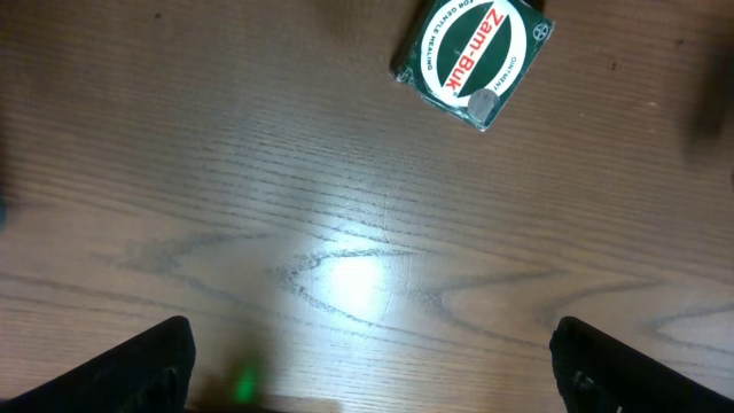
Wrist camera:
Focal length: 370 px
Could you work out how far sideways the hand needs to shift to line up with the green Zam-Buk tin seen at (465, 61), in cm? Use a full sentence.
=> The left-right offset of the green Zam-Buk tin seen at (465, 61) with respect to the end effector is 5.0 cm to the right.
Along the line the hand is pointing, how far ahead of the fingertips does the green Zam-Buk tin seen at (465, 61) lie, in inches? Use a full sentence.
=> The fingertips would draw even with the green Zam-Buk tin seen at (465, 61) after a forward move of 5.3 in.
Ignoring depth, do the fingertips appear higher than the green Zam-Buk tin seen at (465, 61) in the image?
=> No.
